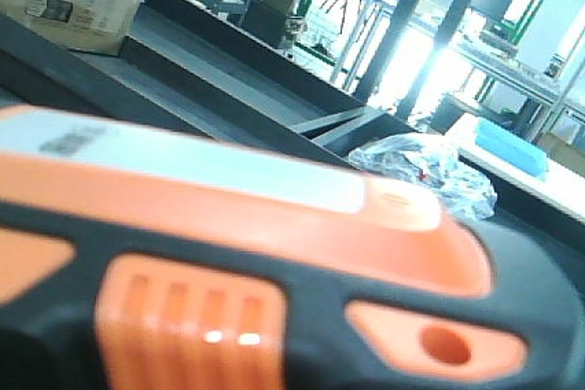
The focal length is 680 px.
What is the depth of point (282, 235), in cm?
7.6
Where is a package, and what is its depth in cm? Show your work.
Pixel: (414, 158)
Endpoints: (378, 140), (495, 201)
Apparent size = √((495 − 378)² + (201 − 140)²) = 132 px
Actual size ≈ 28.8 cm
Depth = focal length × actual size ÷ apparent size = 680 × 28.8 ÷ 132 = 148.4 cm
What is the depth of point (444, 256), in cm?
7.9
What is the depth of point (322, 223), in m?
0.080
